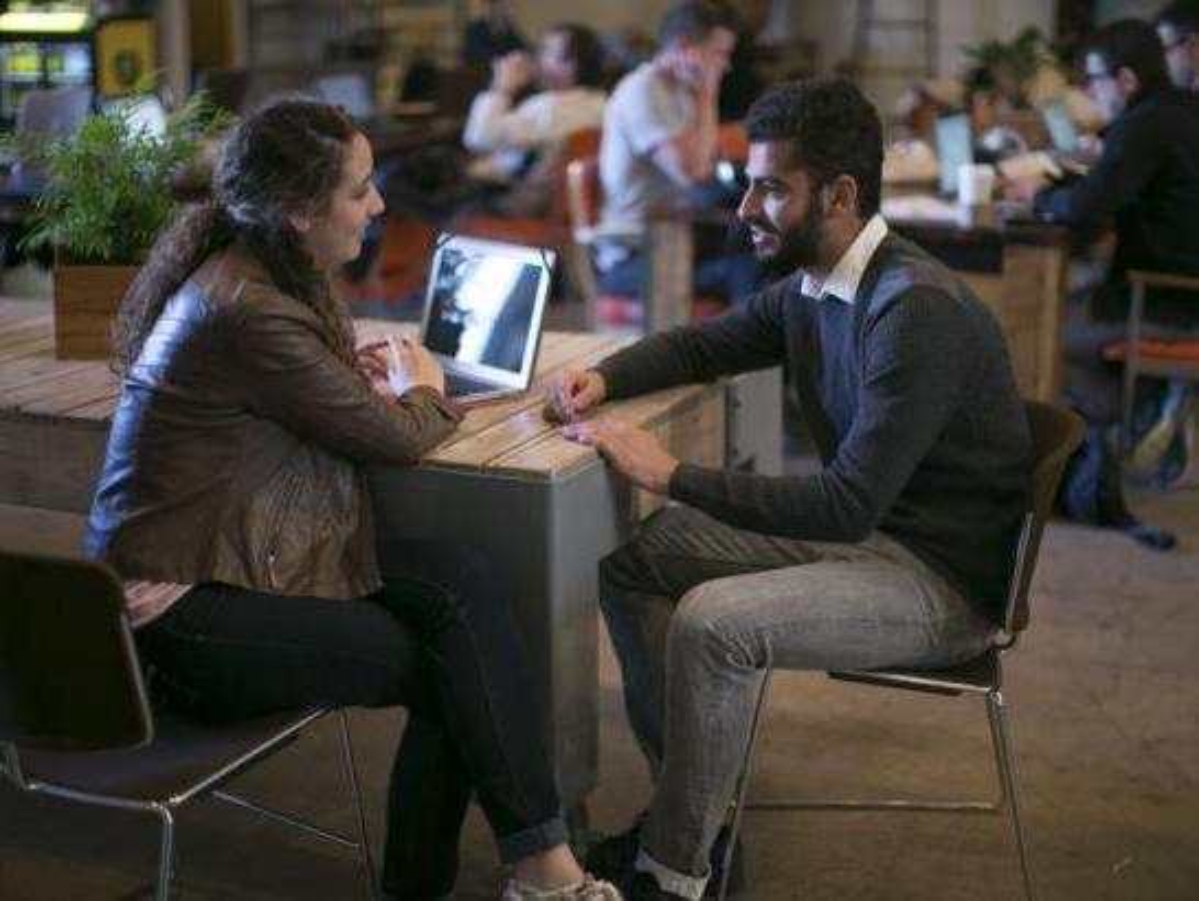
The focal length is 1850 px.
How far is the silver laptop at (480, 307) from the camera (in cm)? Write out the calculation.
Edge pixels: (494, 240), (469, 401)
Actual span ≈ 24.1 cm
Span in the image = √((494 − 469)² + (401 − 240)²) = 163 px
Depth = focal length × actual span ÷ span in the image = 1850 × 24.1 ÷ 163 = 273.5 cm
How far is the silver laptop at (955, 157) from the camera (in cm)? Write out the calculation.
Edge pixels: (949, 115), (956, 193)
Actual span ≈ 22.0 cm
Span in the image = √((956 − 949)² + (193 − 115)²) = 78 px
Depth = focal length × actual span ÷ span in the image = 1850 × 22.0 ÷ 78 = 521.8 cm
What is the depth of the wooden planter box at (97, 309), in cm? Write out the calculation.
Edge pixels: (95, 265), (95, 360)
Actual span ≈ 14.8 cm
Span in the image = 360 − 265 = 95 px
Depth = focal length × actual span ÷ span in the image = 1850 × 14.8 ÷ 95 = 288.2 cm
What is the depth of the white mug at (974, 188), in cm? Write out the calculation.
Edge pixels: (975, 163), (975, 206)
Actual span ≈ 11.5 cm
Span in the image = 206 − 163 = 43 px
Depth = focal length × actual span ÷ span in the image = 1850 × 11.5 ÷ 43 = 494.8 cm
